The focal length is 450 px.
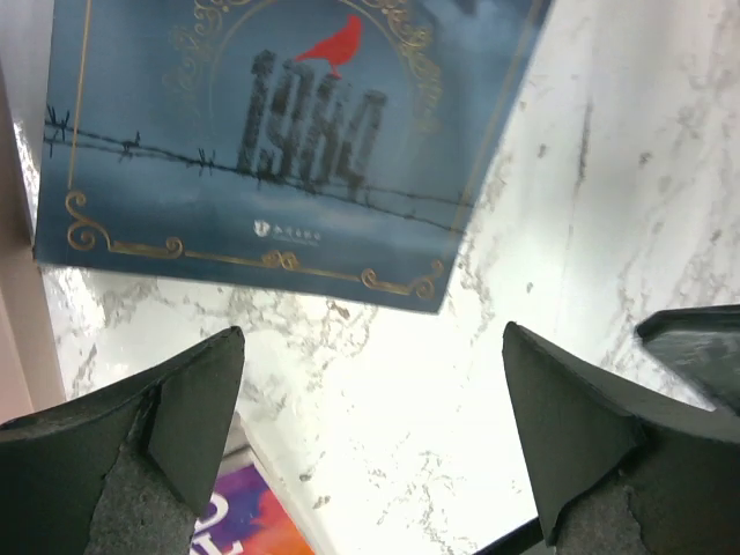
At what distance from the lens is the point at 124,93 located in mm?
125

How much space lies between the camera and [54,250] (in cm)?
13.2

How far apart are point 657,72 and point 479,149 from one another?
14.2cm

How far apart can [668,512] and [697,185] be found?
0.31 meters

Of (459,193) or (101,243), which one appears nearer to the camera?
(101,243)

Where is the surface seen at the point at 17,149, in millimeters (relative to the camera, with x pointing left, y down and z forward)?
(100, -36, 125)

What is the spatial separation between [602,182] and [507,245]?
0.236ft

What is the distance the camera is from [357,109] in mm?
154

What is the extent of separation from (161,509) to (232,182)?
95 millimetres

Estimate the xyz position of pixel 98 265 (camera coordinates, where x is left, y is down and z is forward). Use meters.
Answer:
(0.086, -0.004, 0.138)

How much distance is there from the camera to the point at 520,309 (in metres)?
0.27

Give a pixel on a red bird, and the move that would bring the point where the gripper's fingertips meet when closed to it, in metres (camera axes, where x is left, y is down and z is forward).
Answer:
[335,44], offset (0.011, -0.093, -0.006)

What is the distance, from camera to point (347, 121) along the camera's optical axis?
0.15 meters

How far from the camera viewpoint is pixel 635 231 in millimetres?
289

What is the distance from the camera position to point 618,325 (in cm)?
32.5

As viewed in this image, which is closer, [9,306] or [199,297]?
[9,306]

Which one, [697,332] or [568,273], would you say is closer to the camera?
[697,332]

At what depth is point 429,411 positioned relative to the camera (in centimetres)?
26.6
